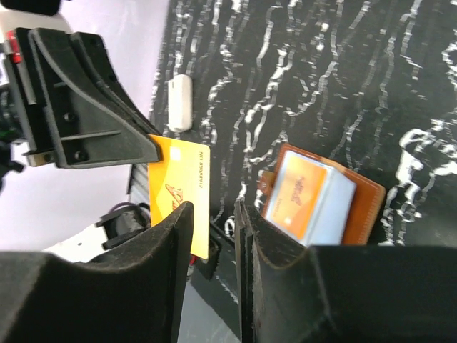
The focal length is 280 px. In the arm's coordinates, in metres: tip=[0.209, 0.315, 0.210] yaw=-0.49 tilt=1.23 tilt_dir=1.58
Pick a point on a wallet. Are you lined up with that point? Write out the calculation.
Wallet: at (370, 193)
Where the gripper would land if lowered straight down: (365, 203)
Error right in the image: about 0.004 m
Error up in the image: about 0.010 m
Image right, in the arm's axes = (cos(yaw), sin(yaw)) = (cos(-0.49), sin(-0.49)) = (0.882, -0.471)
Image up, in the arm's axes = (-sin(yaw), cos(yaw)) = (0.471, 0.882)
Move = error right * image right + error up * image up = 0.004 * (0.882, -0.471) + 0.010 * (0.471, 0.882) = (0.008, 0.007) m
Target = tip + move = (0.209, 0.315) + (0.008, 0.007) = (0.217, 0.322) m
Distance to move = sqrt(0.008^2 + 0.007^2) = 0.011 m
Lined up (within 0.02 m)? 0.011 < 0.02, so yes
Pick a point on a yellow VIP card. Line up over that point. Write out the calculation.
Yellow VIP card: at (178, 179)
Where the gripper would land if lowered straight down: (365, 203)
Error right in the image: about -0.049 m
Error up in the image: about 0.017 m
Image right, in the arm's axes = (cos(yaw), sin(yaw)) = (cos(-0.49), sin(-0.49)) = (0.882, -0.471)
Image up, in the arm's axes = (-sin(yaw), cos(yaw)) = (0.471, 0.882)
Move = error right * image right + error up * image up = -0.049 * (0.882, -0.471) + 0.017 * (0.471, 0.882) = (-0.035, 0.038) m
Target = tip + move = (0.209, 0.315) + (-0.035, 0.038) = (0.174, 0.353) m
Distance to move = sqrt((-0.035)^2 + 0.038^2) = 0.052 m
Lined up to begin with (within 0.02 m)? 0.052 >= 0.02, so no
